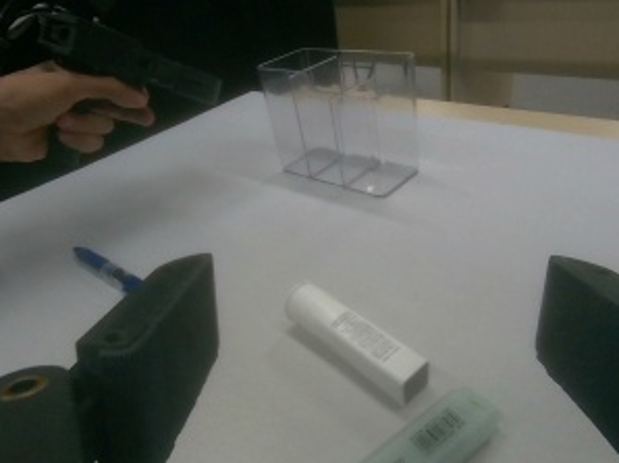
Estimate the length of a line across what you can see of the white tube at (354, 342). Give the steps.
Physical size ≈ 2.2 cm
Edges: (343, 357), (369, 323)
Apparent size = √((369 - 343)² + (357 - 323)²) = 43 px
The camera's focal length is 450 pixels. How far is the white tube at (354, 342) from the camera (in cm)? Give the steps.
Distance from the camera = focal length × physical size / apparent size = 450 × 2.2 / 43 = 23.0 cm
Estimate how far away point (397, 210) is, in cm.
36.0
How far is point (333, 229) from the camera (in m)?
0.35
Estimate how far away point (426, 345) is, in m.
0.24
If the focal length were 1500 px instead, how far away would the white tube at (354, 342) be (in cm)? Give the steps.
Distance from the camera = focal length × physical size / apparent size = 1500 × 2.2 / 43 = 76.7 cm
